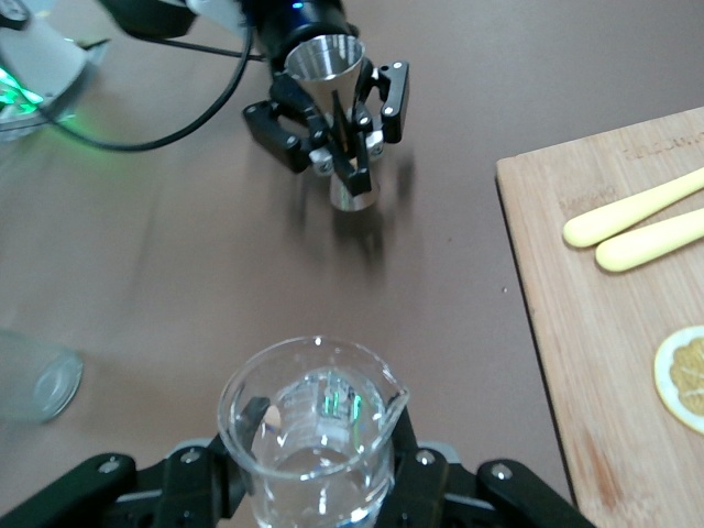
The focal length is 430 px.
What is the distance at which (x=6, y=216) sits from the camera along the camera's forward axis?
23.78 inches

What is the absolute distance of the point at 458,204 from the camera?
346mm

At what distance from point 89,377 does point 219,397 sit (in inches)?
6.19

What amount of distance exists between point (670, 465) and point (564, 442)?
48 mm

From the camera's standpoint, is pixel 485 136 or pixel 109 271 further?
pixel 109 271

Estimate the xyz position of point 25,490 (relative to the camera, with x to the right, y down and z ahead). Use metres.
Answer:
(-0.291, 0.199, 0.374)

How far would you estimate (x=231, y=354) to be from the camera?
0.360 metres

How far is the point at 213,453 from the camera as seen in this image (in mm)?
118

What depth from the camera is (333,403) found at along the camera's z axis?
136 millimetres

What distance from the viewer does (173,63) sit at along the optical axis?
24.68 inches

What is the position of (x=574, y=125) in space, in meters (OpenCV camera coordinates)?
(0.176, -0.112, 0.339)

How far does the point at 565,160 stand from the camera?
30.9 cm

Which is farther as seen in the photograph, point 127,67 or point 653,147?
point 127,67

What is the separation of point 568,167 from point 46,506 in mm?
331

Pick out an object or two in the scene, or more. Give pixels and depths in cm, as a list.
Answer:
- cup [328,61]: 26.6 cm

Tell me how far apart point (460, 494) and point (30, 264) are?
606mm

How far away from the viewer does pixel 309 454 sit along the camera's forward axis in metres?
0.131

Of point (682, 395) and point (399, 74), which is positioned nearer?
point (682, 395)
